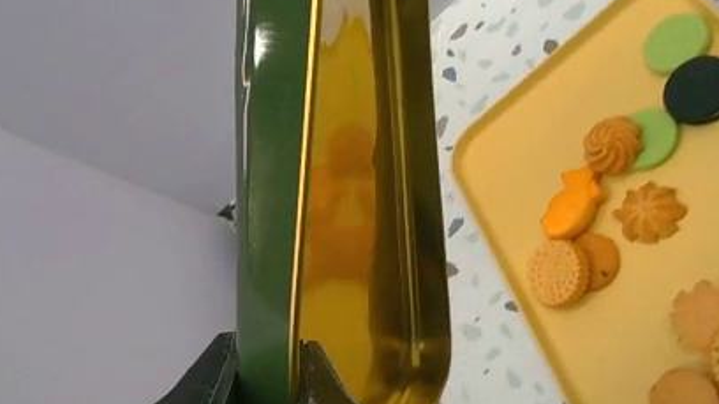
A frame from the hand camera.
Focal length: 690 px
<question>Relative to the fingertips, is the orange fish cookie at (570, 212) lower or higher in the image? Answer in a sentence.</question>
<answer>The orange fish cookie at (570, 212) is higher in the image.</answer>
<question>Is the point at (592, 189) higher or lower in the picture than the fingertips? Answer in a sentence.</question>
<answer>The point at (592, 189) is higher in the picture.</answer>
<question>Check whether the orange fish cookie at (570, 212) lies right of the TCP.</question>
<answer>yes</answer>
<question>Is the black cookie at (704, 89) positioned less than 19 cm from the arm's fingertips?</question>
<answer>no</answer>
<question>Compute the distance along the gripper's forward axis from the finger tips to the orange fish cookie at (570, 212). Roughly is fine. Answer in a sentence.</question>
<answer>The along-axis distance from the fingertips to the orange fish cookie at (570, 212) works out to 0.25 m.</answer>
